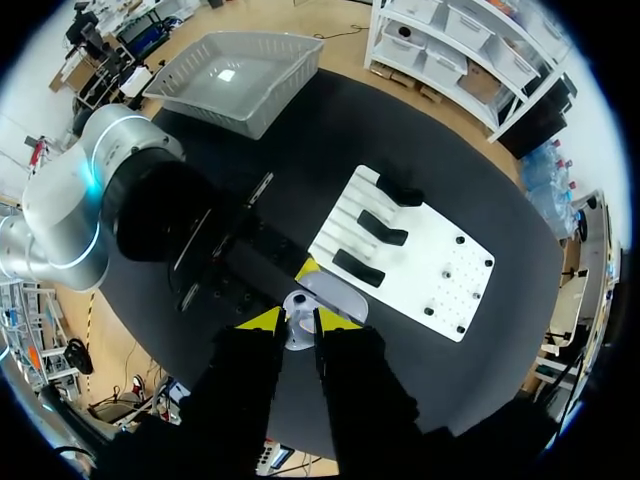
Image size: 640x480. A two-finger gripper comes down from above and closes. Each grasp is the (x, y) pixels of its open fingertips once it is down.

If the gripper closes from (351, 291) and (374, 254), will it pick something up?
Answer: Yes

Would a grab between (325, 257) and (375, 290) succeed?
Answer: Yes

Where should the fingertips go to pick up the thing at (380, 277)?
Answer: [[347, 282], [363, 254]]

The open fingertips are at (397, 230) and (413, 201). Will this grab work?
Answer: No

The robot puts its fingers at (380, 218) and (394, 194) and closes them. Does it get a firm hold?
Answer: No

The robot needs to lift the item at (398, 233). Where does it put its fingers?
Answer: [[370, 244], [384, 217]]

